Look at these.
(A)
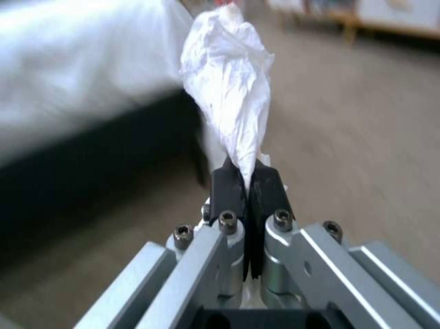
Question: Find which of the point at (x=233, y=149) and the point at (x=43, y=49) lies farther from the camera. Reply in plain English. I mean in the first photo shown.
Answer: It would be the point at (x=43, y=49).

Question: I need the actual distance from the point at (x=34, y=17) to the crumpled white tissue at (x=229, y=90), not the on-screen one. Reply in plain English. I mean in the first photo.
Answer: 23.1 inches or so.

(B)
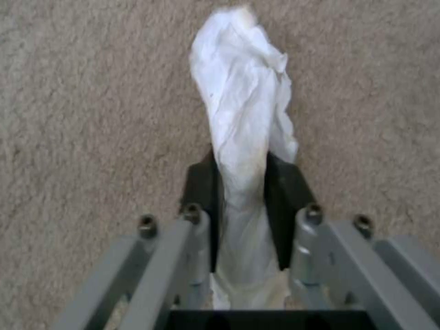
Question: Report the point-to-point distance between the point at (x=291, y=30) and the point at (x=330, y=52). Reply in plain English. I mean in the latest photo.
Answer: Roughly 1.2 inches in a straight line.

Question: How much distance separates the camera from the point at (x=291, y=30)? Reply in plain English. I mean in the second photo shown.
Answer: Estimated at 6.3 inches.

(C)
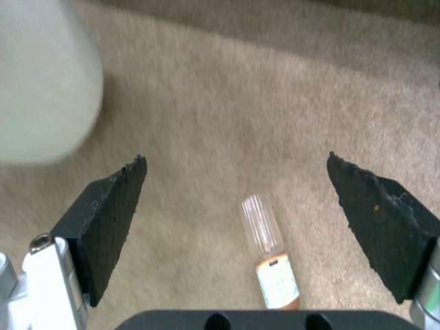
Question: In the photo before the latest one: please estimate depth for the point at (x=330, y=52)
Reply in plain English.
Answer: The depth is 6.0 inches.

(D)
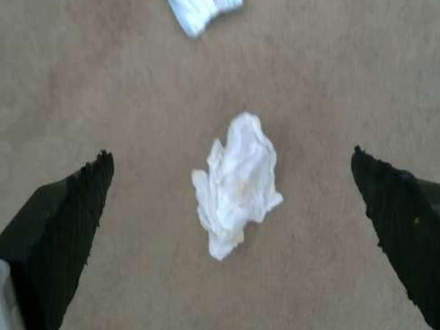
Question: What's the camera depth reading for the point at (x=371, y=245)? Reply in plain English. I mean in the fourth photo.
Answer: Its depth is about 15.0 inches.

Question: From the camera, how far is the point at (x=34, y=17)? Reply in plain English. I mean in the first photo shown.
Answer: Maybe 19.3 inches.

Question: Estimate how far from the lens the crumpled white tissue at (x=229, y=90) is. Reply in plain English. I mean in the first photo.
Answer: It's about 4.9 inches away.

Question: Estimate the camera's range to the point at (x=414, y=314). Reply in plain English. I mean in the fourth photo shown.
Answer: Its depth is about 14.4 inches.

